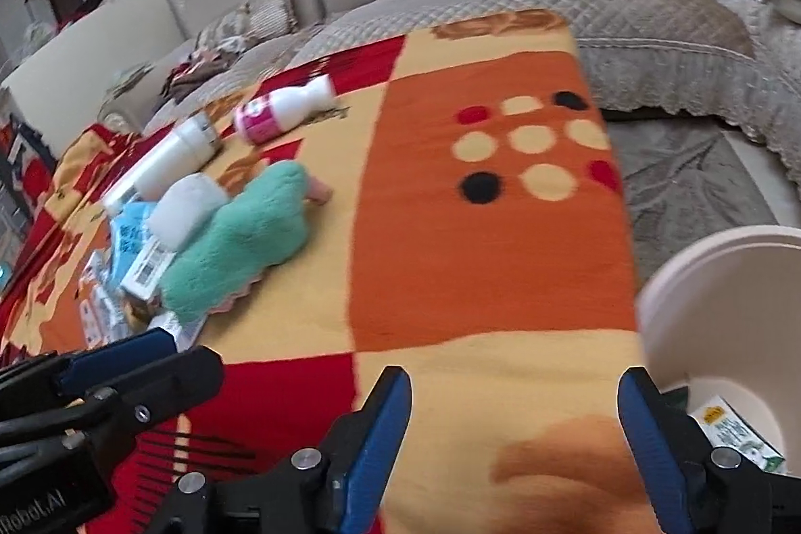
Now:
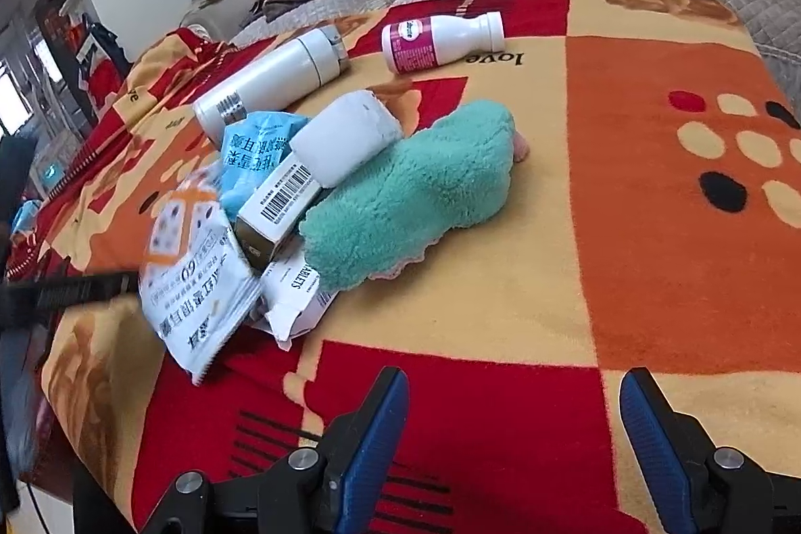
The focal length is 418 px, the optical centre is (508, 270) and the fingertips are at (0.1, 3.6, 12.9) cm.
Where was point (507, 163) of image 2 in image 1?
[294, 207]
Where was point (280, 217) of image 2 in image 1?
[149, 281]
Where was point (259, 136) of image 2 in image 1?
[142, 225]
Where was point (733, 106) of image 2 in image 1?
[517, 107]
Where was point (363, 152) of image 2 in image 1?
[191, 222]
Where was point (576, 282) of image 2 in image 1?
[347, 288]
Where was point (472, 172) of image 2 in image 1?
[262, 220]
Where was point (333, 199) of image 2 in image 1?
[178, 259]
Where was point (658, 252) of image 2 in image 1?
[412, 251]
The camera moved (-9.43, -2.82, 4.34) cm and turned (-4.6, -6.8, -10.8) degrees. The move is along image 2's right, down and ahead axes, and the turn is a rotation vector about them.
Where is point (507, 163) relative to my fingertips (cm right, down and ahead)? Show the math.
In image 1: (294, 207)
Lens distortion: too large to triangulate
Depth by eye ≈ 19.9 cm
Right of the camera = (x - centre x) · depth / focal length = (507 - 508) · 19.9 / 418 = 0.0 cm
Down from the camera = (y - centre y) · depth / focal length = (163 - 270) · 19.9 / 418 = -5.1 cm
From the fingertips = (right, down, depth) - fingertips = (0.0, -5.1, 19.9) - (0.1, 3.6, 12.9) = (-0.1, -8.7, 7.0) cm
Between the fingers? no
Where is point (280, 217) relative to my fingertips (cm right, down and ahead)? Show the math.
In image 1: (149, 281)
Lens distortion: too large to triangulate
Depth by eye ≈ 19.0 cm
Right of the camera ≈ -11.7 cm
Down from the camera ≈ -2.7 cm
From the fingertips = (right, down, depth) - fingertips = (-11.7, -2.7, 19.0) - (0.1, 3.6, 12.9) = (-11.8, -6.3, 6.1) cm
Between the fingers? no
